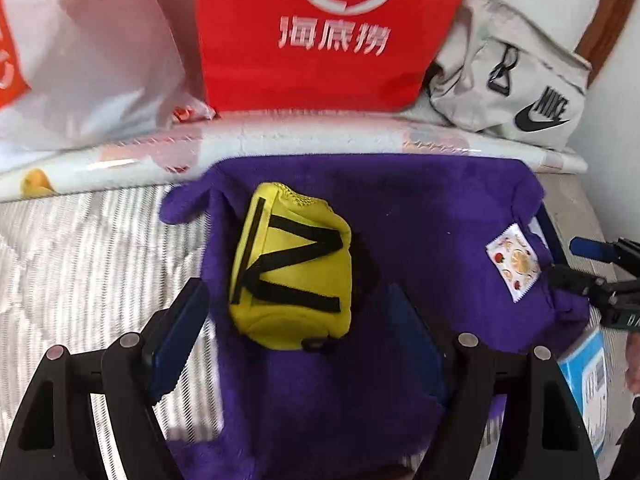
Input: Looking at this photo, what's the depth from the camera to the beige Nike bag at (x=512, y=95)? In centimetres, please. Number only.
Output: 24.4
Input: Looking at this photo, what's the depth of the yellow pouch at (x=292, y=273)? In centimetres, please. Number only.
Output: 16.4
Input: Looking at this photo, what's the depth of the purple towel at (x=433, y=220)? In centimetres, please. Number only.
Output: 23.1
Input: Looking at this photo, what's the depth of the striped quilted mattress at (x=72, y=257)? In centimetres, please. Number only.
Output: 17.1
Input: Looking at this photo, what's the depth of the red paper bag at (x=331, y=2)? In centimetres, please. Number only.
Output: 17.7
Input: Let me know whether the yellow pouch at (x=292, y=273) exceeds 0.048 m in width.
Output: Yes.
